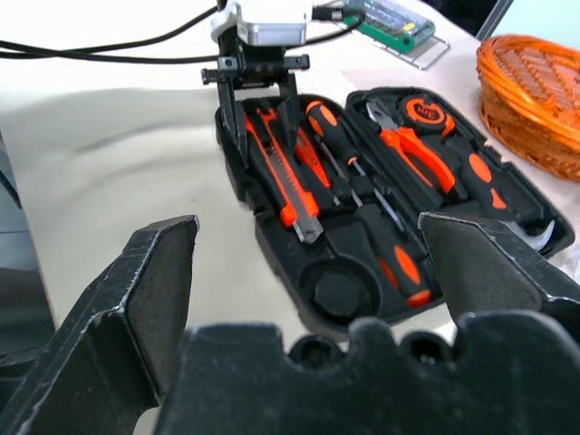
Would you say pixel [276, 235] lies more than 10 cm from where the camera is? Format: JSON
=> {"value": true}
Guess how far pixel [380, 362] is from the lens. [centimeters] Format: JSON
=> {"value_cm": 4.5}
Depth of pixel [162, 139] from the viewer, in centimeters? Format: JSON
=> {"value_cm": 32.9}
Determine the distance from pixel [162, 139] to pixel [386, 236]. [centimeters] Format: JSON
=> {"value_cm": 21.6}
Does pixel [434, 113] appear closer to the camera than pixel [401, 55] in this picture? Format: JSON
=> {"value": true}
